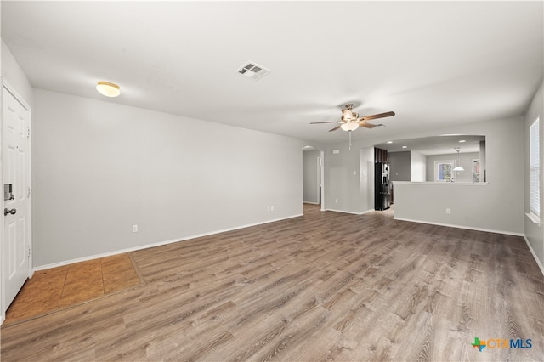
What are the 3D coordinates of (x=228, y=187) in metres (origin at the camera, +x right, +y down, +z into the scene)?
(-1.07, 0.16, 5.12)

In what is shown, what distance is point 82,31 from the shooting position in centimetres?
184

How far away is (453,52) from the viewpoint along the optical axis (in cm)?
213

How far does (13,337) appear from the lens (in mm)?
1737

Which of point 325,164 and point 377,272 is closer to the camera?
point 377,272

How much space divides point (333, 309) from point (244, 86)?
292 cm

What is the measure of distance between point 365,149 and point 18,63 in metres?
7.99

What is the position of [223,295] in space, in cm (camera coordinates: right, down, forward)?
(-55, 128, 235)

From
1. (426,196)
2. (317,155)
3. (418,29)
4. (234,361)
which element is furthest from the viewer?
(317,155)

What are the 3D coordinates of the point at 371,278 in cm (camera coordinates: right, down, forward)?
(128, 124, 269)

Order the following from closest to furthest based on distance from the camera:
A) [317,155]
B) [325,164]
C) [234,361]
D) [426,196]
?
[234,361], [426,196], [325,164], [317,155]

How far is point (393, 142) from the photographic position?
7.22 m

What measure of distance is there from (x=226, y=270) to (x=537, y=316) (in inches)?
128

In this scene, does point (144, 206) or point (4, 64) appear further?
point (144, 206)

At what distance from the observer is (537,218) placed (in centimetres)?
321

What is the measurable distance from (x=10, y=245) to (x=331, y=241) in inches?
174

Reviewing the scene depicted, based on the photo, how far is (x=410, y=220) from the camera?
6133 millimetres

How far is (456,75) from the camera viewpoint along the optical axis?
8.54 ft

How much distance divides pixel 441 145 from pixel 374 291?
28.2 feet

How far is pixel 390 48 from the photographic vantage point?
209cm

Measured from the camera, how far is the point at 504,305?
2117 mm

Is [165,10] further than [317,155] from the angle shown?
No

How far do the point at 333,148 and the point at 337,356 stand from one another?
701 centimetres
